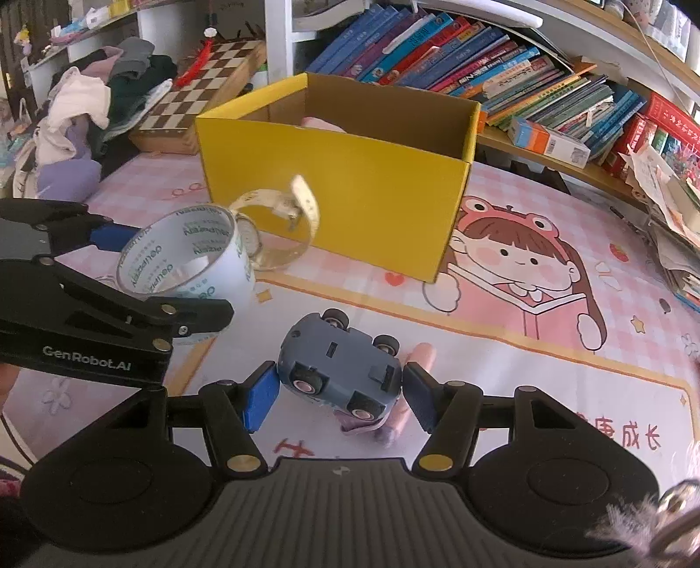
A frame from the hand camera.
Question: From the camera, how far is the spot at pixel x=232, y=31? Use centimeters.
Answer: ~64.1 centimeters

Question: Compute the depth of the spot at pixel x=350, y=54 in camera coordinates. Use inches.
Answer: ~18.7 inches

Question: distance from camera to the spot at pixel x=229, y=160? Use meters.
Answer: ~0.264 meters

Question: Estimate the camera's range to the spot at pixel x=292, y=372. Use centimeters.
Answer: ~12.7 centimeters

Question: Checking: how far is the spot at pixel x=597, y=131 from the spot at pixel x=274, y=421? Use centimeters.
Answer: ~65.5 centimeters

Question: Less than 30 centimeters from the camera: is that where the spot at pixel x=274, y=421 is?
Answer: yes

